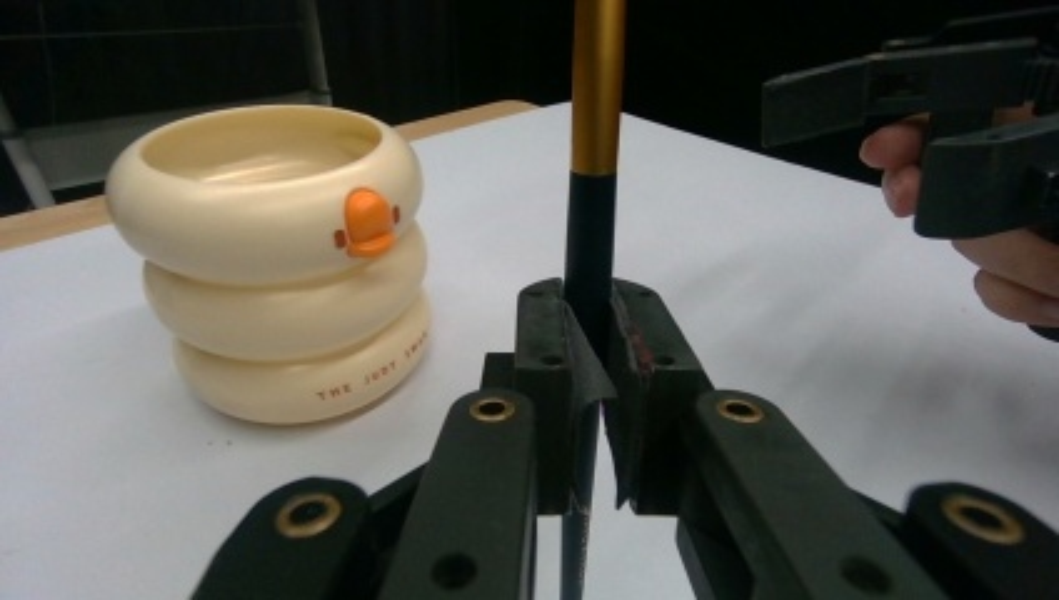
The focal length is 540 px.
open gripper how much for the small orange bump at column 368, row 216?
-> 1.5 cm
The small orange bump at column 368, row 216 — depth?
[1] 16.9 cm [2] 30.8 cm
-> 1
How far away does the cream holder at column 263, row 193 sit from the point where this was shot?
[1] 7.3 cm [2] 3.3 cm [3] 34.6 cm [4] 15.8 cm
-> 4
